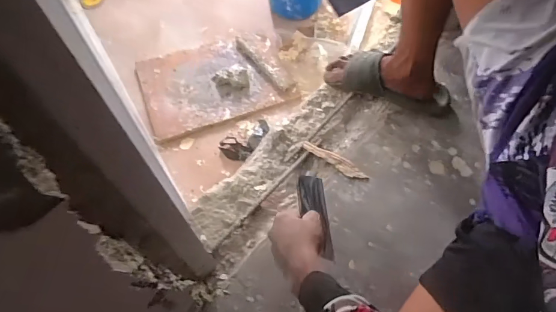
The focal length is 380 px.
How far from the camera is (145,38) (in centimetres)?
144.4

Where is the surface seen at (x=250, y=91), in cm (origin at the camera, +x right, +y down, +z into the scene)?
(-8.9, -21.1, 122.8)

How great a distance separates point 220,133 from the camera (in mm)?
1173

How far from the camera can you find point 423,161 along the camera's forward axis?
78.6cm

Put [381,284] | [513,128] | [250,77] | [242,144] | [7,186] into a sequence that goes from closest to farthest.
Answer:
[7,186] < [513,128] < [381,284] < [242,144] < [250,77]

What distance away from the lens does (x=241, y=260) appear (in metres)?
0.699

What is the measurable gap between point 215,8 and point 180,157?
26.68 inches

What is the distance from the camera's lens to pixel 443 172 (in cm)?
77.6

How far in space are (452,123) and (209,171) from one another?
0.665 meters

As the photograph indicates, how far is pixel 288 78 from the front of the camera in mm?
1253

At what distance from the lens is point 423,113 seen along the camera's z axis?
0.833m

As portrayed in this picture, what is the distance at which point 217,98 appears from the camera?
122.5 centimetres

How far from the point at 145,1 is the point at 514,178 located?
148.5 centimetres

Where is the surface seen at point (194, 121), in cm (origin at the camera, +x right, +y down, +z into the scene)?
(-26.5, -10.9, 118.9)

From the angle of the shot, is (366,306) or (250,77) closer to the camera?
(366,306)

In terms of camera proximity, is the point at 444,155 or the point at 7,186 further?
the point at 444,155

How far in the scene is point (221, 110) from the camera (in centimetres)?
120.5

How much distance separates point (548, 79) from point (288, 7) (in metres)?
1.053

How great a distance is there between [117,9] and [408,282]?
1.370 meters

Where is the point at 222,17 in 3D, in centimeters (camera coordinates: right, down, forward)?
(-21.5, -53.9, 145.6)

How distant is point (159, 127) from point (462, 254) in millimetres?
976

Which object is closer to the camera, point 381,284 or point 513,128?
point 513,128

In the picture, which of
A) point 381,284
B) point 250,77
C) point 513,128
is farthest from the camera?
point 250,77
